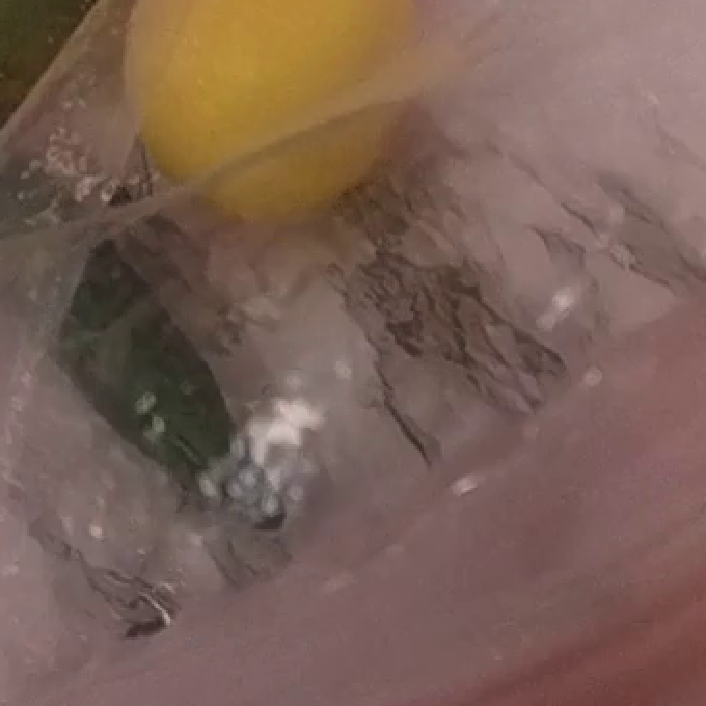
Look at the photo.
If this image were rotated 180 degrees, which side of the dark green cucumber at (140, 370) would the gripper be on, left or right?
Left.
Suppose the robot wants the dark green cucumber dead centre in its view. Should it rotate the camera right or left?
Left.
